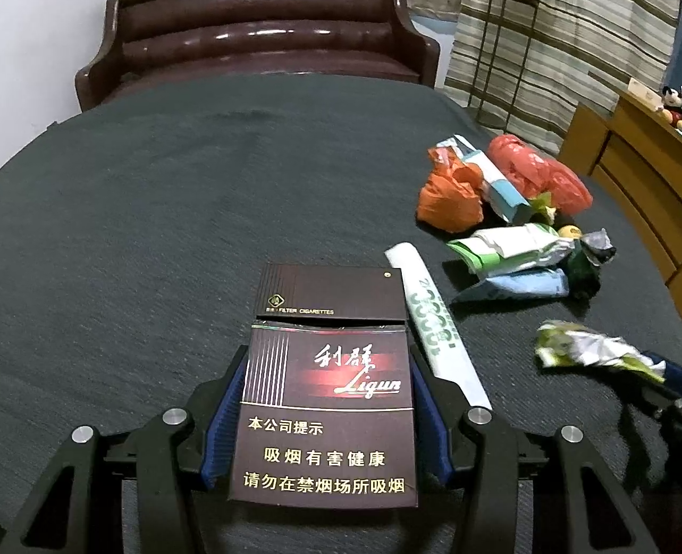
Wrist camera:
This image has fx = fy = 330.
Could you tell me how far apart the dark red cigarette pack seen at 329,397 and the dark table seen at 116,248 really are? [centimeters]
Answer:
16.6 cm.
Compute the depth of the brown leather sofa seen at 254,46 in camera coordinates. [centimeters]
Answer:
149.9 cm.
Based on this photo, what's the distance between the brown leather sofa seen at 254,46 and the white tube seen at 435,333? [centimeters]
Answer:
198.1 cm.
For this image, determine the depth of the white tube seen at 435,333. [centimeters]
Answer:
14.5 cm.
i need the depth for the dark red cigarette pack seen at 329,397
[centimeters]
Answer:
9.5 cm.
